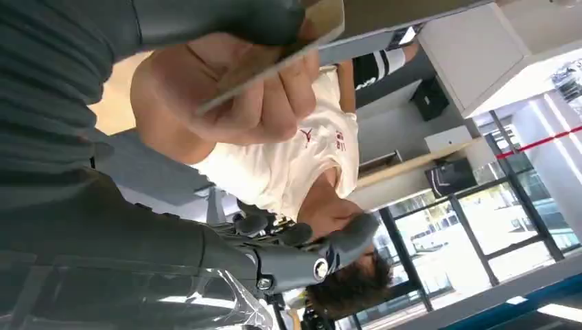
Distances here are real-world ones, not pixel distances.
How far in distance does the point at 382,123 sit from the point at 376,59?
186.3 cm

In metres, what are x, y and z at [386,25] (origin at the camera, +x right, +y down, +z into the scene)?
(0.099, -0.148, 0.309)

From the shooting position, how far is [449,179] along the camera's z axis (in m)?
2.424

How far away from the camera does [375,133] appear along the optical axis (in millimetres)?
2812

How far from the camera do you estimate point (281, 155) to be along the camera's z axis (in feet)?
2.410

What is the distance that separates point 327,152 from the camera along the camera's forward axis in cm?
83.5

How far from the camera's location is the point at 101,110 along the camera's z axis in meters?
0.598

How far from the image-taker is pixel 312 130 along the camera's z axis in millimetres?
824

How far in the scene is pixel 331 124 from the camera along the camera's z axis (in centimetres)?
88.6

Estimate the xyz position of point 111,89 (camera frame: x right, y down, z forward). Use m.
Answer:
(-0.338, -0.145, 0.553)

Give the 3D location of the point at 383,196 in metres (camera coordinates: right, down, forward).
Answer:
(0.800, 0.253, 2.570)

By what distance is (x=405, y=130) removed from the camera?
9.164ft

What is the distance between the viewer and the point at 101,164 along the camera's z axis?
2.062 metres
